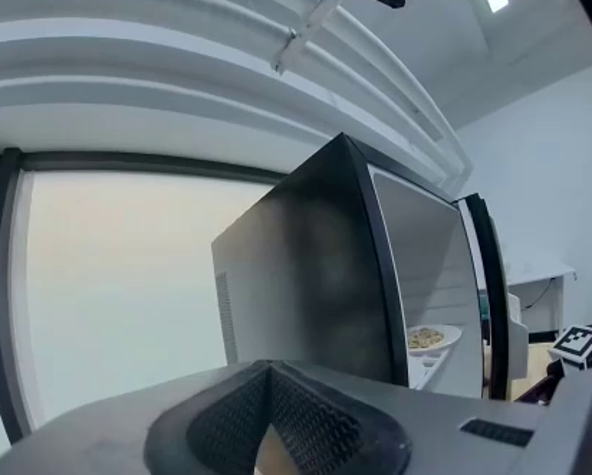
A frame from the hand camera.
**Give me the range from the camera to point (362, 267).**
Around 6 inches

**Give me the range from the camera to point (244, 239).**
Around 12 inches

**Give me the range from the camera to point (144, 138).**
Around 29 inches

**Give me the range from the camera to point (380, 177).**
Around 8 inches

